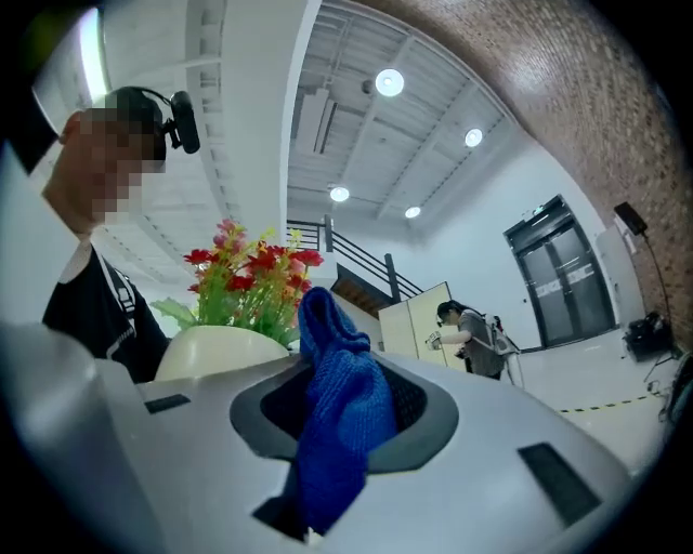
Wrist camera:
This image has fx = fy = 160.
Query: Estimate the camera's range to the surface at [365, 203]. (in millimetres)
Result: 6209 mm
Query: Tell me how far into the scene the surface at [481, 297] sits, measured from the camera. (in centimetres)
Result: 413.4 cm
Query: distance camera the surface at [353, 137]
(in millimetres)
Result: 3792 mm
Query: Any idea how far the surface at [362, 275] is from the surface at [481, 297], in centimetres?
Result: 375.1 cm
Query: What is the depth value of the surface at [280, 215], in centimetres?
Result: 168.5 cm
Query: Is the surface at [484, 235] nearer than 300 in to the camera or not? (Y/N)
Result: Y
